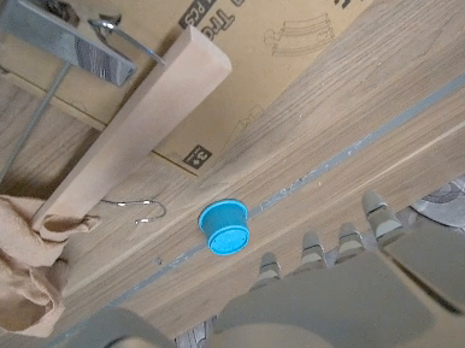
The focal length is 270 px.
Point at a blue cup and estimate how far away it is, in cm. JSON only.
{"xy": [224, 216], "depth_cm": 37.4}
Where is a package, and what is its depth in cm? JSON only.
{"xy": [272, 23], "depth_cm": 17.7}
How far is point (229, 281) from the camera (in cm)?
56.9
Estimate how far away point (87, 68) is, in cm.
16.0
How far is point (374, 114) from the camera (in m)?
0.361
